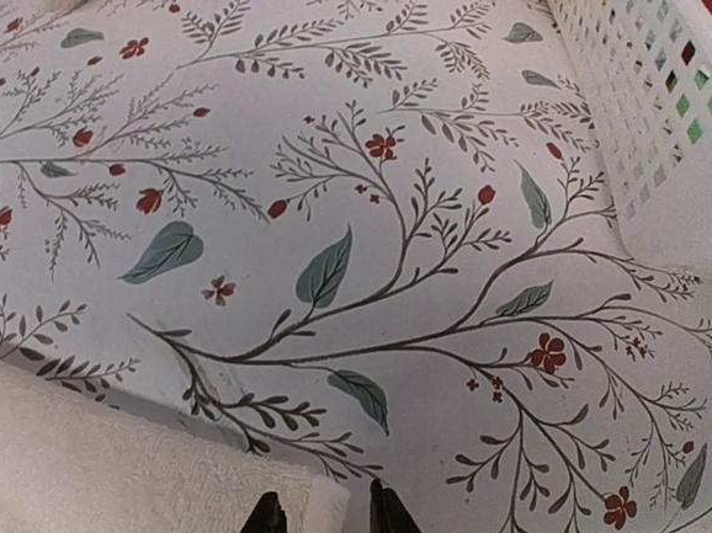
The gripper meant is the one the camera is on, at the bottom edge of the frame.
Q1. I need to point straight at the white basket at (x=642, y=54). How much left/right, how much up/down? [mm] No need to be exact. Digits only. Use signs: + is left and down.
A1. [-119, -122]

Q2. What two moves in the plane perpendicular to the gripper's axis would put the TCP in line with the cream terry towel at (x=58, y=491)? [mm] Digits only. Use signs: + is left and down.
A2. [94, 25]

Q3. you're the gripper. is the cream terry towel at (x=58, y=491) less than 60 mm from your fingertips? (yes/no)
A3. No

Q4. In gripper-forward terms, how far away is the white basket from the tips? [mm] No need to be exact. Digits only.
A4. 73

